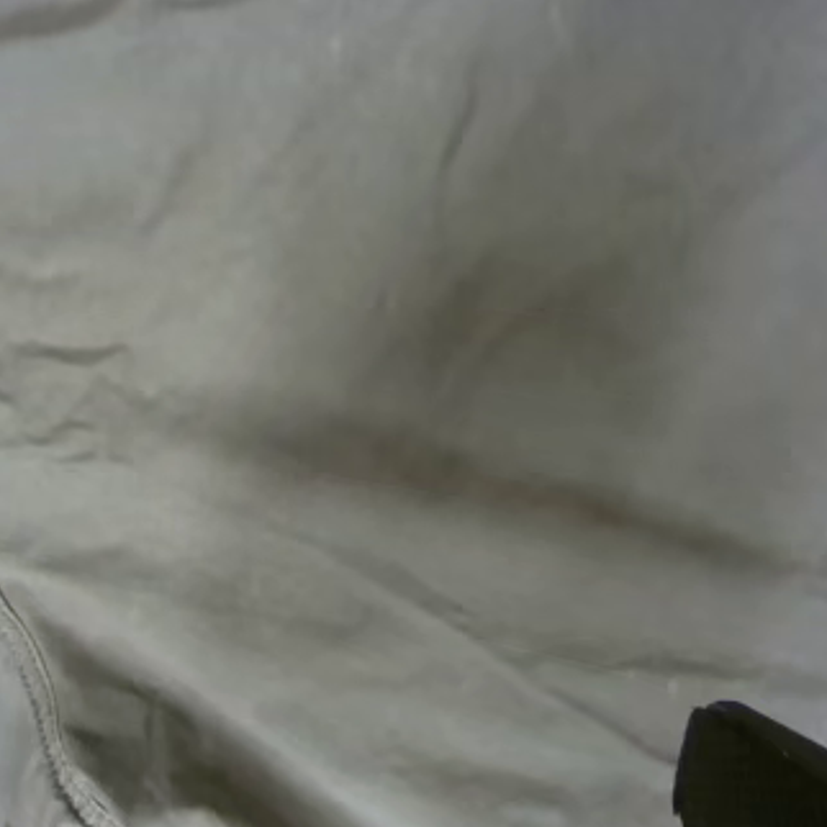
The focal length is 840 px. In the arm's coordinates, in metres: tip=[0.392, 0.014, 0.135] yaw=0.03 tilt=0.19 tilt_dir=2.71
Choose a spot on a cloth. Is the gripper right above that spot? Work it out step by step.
Cloth: at (306, 389)
Going straight down, the gripper lands at: (381, 391)
Offset right in the picture ≈ -0.021 m
Offset up in the picture ≈ 0.000 m
Picture right, in the arm's axes = (cos(yaw), sin(yaw)) = (cos(0.03), sin(0.03)) = (1.000, 0.030)
Picture up, in the arm's axes = (-sin(yaw), cos(yaw)) = (-0.030, 1.000)
Move = offset right × picture right + offset up × picture up = -0.021 × (1.000, 0.030) + 0.000 × (-0.030, 1.000) = (-0.021, -0.001) m
Goal = tip + move = (0.392, 0.014) + (-0.021, -0.001) = (0.371, 0.013) m
Length of the move = √((-0.021)² + (-0.001)²) = 0.021 m
Lined up (within 0.02 m)? 0.021 ≥ 0.02, so no
